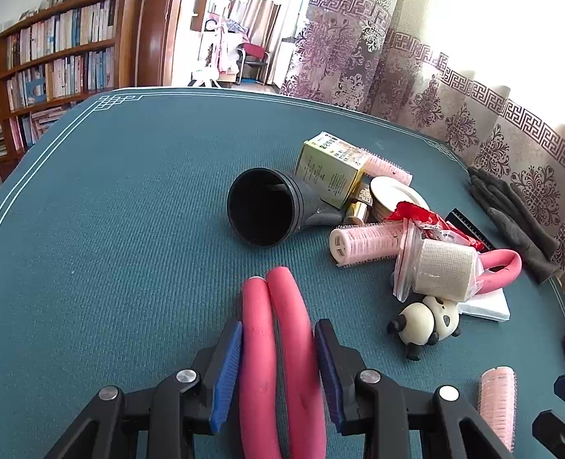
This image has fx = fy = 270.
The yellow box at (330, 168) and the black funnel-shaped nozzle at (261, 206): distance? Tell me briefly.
Estimated: 0.070 metres.
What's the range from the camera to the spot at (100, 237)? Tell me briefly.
Looks like 0.153 metres.
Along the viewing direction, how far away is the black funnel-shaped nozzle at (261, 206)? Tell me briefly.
It's about 0.184 metres away.
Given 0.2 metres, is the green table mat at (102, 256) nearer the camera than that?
Yes
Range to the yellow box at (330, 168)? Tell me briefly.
0.212 metres, roughly.
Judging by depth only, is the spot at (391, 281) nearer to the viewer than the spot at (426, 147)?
Yes
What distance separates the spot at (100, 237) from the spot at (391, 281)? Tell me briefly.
Close to 0.207 metres.
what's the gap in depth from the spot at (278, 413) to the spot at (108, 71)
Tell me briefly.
It's 0.748 metres farther away.
